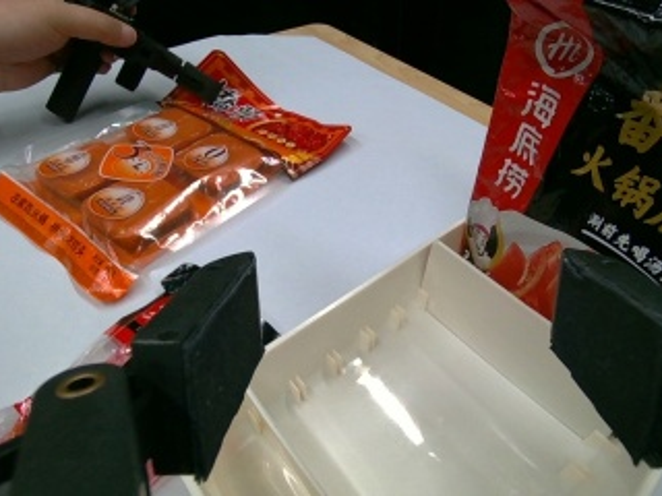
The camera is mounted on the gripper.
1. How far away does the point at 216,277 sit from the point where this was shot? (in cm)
8.8 cm
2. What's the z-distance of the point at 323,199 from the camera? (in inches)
14.7 in
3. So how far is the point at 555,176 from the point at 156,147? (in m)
0.315 m
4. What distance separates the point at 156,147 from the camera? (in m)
0.386 m
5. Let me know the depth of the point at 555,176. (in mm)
201 mm
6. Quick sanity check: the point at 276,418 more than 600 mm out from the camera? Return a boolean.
false
